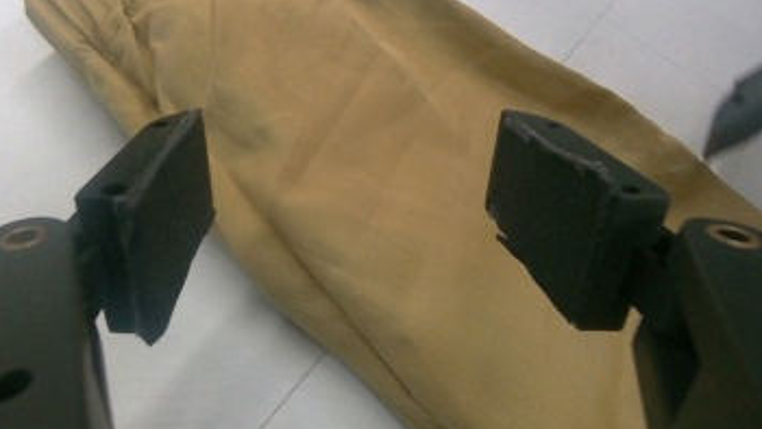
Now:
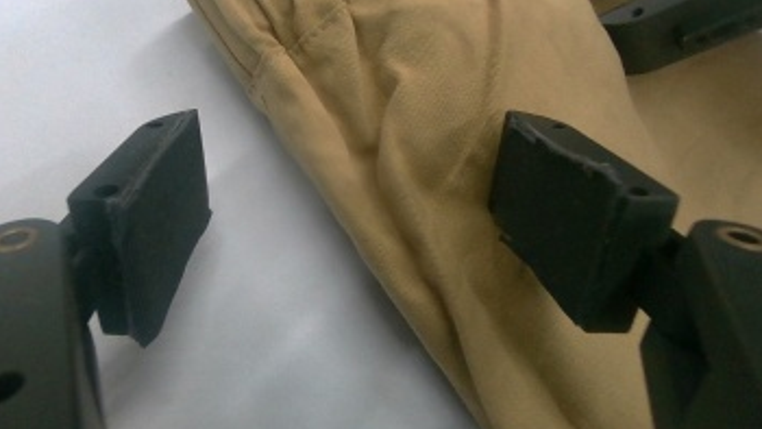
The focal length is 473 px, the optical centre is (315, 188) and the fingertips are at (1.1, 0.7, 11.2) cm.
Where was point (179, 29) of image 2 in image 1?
[50, 61]
